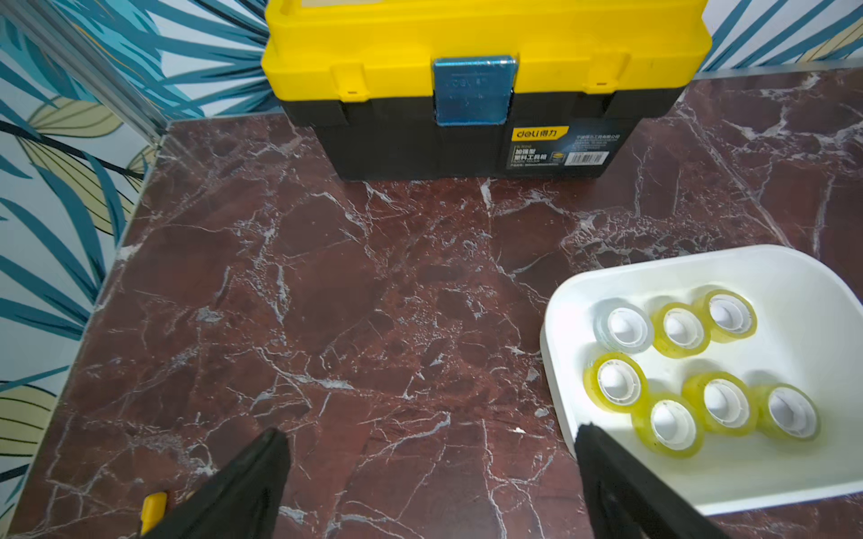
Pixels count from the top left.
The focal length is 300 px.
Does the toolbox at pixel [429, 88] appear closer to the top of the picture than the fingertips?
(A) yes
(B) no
A
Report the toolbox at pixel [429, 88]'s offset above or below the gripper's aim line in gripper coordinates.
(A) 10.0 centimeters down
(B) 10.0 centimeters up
B
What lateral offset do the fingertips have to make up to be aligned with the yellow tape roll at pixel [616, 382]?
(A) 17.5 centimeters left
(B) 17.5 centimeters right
B
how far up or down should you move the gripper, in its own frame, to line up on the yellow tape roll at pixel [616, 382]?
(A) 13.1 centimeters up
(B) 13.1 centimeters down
B
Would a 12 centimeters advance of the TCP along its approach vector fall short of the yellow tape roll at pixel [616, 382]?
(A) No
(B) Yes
B
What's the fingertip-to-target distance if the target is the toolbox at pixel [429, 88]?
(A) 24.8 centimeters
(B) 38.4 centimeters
A
